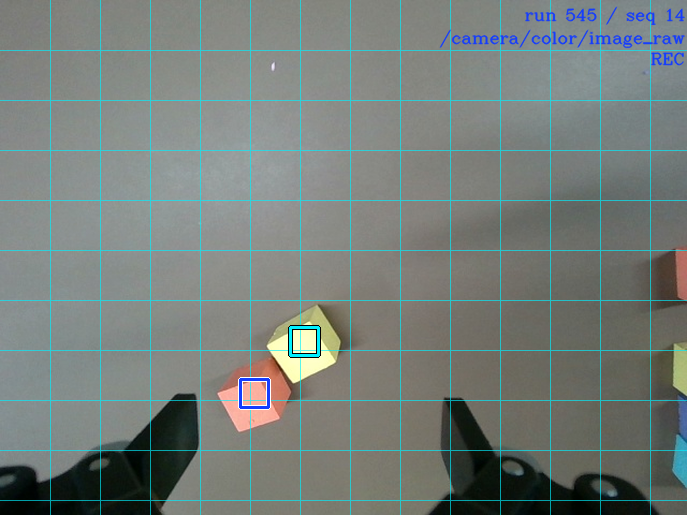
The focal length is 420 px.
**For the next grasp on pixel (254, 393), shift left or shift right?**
Confirmed: left.

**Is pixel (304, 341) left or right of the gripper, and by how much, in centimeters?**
Maybe 4.0 cm to the left.

